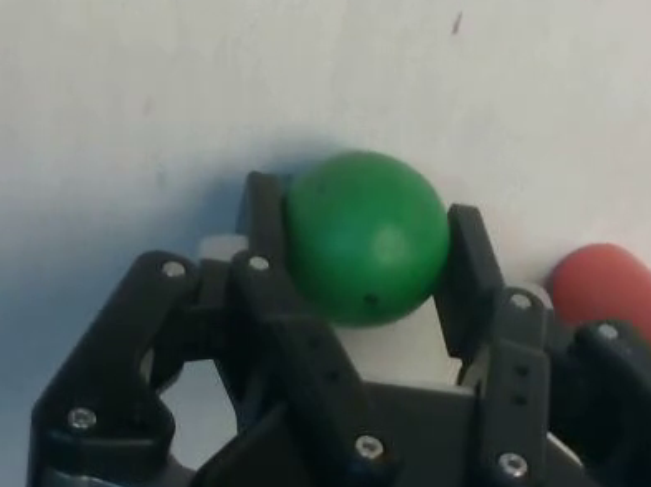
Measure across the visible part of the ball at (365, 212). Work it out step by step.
Actual size ≈ 4.1 cm
Edges: (361, 150), (374, 326)
Apparent size = √((374 - 361)² + (326 - 150)²) = 176 px
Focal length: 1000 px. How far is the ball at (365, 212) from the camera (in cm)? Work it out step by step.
Depth = focal length · actual size / apparent size = 1000 · 4.1 / 176 = 23.3 cm
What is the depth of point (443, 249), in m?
0.223
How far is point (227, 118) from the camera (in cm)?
25.3
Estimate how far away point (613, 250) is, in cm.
28.4
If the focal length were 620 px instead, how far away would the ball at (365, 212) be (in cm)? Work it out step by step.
Depth = focal length · actual size / apparent size = 620 · 4.1 / 176 = 14.4 cm
